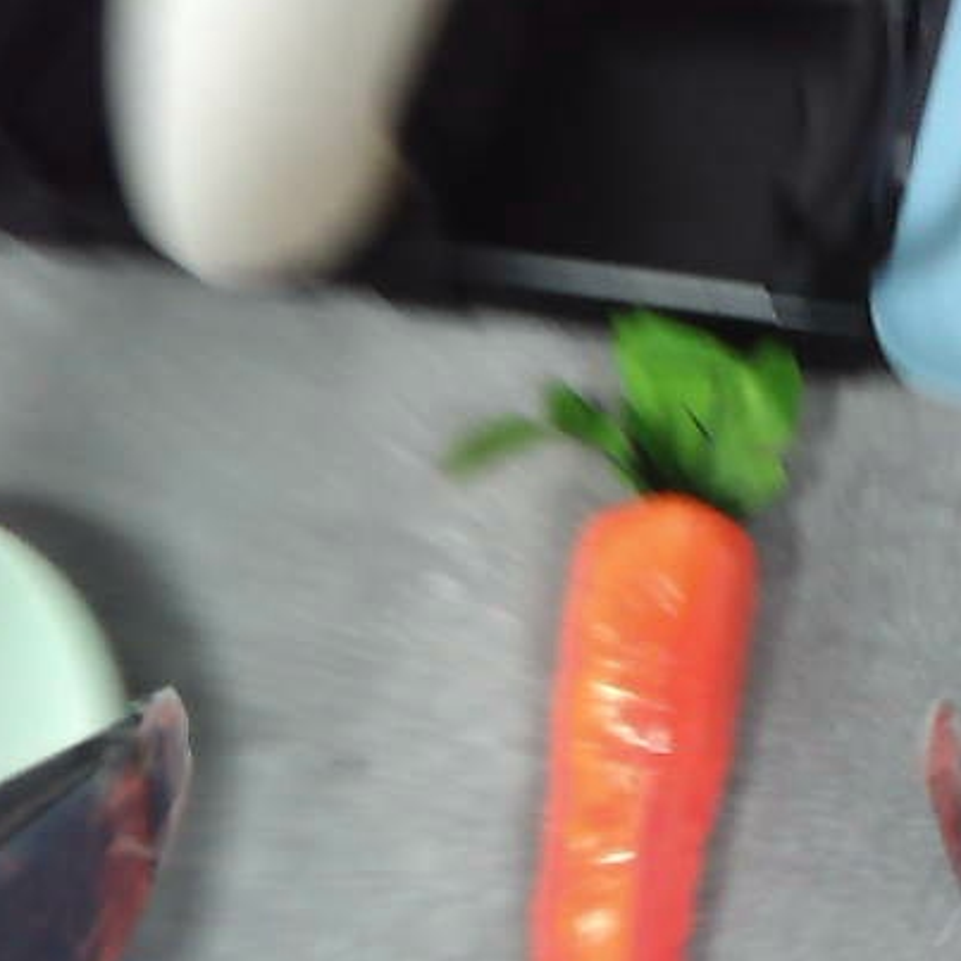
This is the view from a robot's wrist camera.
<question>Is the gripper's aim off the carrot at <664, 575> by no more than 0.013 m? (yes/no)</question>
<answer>no</answer>
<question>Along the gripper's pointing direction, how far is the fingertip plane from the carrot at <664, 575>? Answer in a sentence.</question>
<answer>The remaining forward travel before the fingers are even with the carrot at <664, 575> is 8.4 cm.</answer>
